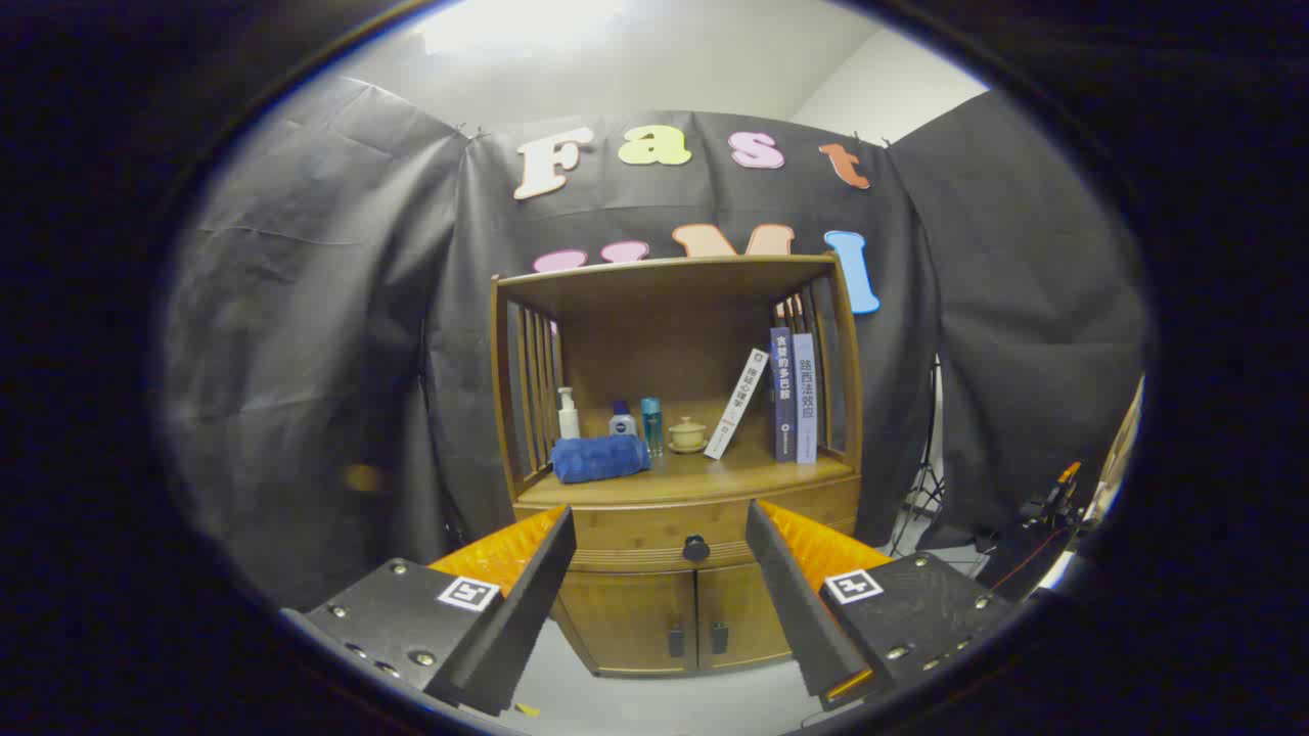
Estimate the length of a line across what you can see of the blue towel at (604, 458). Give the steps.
True span ≈ 17.0 cm
Opposite edges: (552, 462), (648, 455)
Span in the image = √((648 − 552)² + (462 − 455)²) = 96 px
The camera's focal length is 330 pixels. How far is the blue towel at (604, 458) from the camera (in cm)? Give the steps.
Depth = focal length × true span / span in the image = 330 × 17.0 / 96 = 58.4 cm
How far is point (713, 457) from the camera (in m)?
0.641
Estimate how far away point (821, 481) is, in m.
0.457
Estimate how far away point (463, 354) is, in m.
0.771
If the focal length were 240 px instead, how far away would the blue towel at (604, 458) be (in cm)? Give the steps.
Depth = focal length × true span / span in the image = 240 × 17.0 / 96 = 42.5 cm
